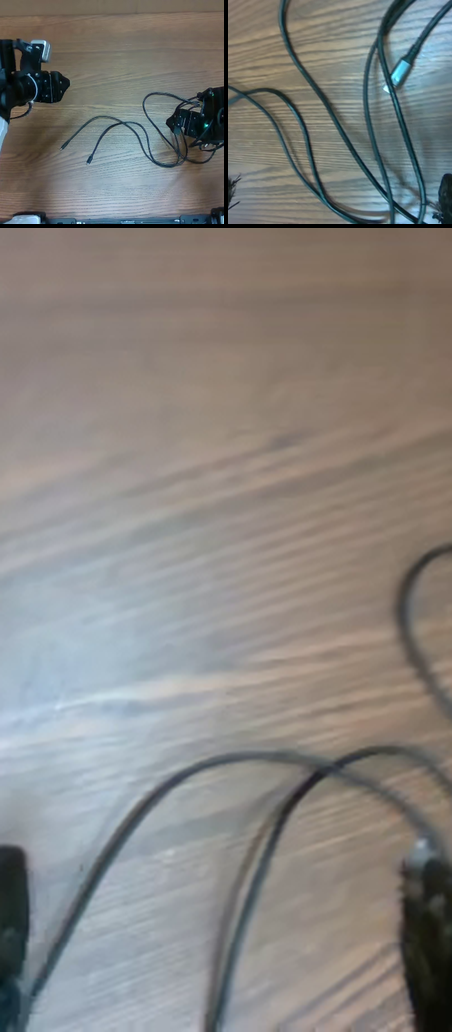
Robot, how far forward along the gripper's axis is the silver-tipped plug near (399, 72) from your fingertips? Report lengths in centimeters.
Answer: 9.6 cm.
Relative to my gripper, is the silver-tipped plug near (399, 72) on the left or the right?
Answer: Right.
